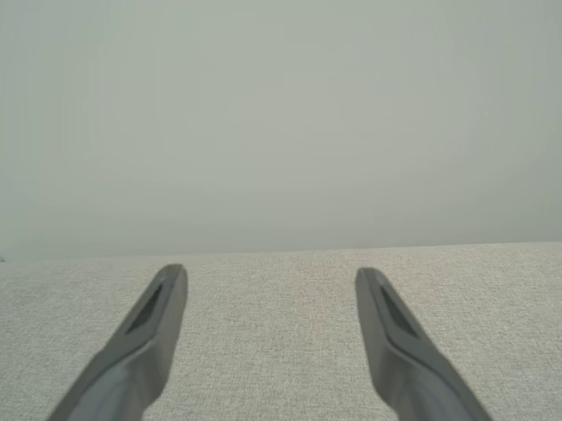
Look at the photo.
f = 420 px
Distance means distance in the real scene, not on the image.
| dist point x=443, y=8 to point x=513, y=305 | 15.9 inches |
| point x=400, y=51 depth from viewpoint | 23.5 inches |
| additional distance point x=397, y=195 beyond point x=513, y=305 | 12.9 inches |
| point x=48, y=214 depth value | 30.1 inches |
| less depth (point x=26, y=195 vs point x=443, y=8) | point x=443, y=8 |
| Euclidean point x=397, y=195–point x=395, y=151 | 2.9 inches |
